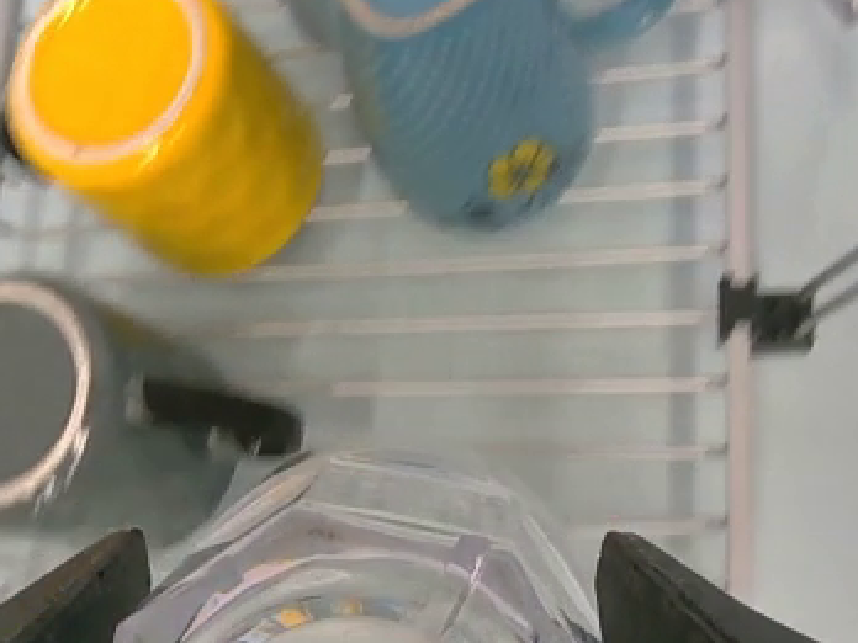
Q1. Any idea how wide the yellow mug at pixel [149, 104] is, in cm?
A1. 7.4

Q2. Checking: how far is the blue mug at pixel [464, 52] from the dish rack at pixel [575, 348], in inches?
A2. 5.6

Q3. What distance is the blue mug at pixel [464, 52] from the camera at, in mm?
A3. 271

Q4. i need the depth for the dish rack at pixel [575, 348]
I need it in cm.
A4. 38.2

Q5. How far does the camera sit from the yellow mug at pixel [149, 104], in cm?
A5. 30.4

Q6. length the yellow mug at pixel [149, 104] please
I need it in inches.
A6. 4.4

